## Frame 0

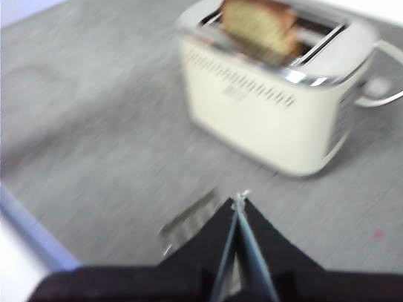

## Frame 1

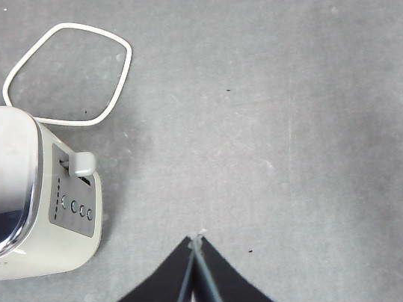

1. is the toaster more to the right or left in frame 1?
Left
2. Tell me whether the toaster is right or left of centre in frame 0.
Right
